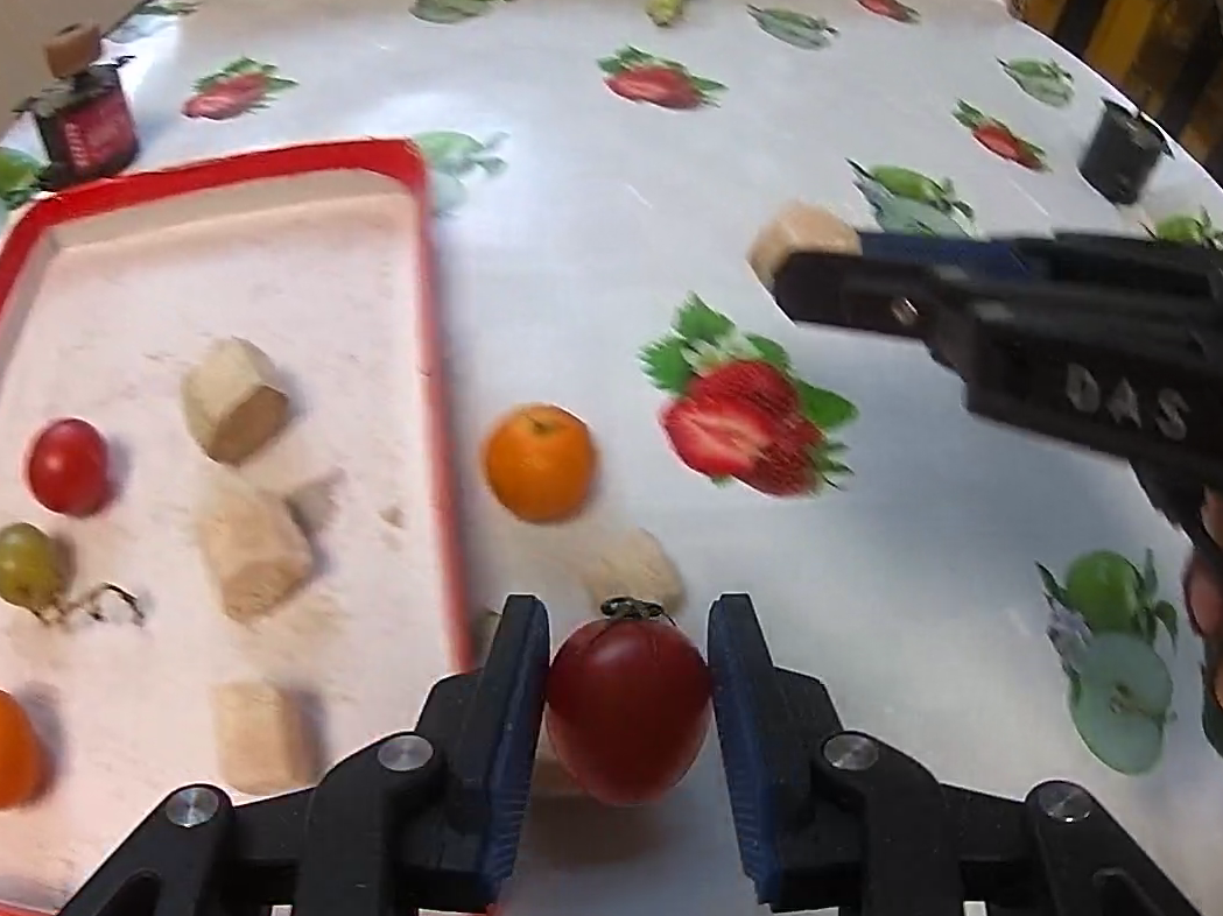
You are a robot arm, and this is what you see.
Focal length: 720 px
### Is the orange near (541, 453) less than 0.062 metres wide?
Yep.

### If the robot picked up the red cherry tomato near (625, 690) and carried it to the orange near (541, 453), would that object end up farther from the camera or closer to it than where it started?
Farther.

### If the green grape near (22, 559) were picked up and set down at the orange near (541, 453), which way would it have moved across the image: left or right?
Right.

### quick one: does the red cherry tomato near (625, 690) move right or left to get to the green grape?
Left.

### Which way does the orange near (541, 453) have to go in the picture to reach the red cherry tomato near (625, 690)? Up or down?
Down.

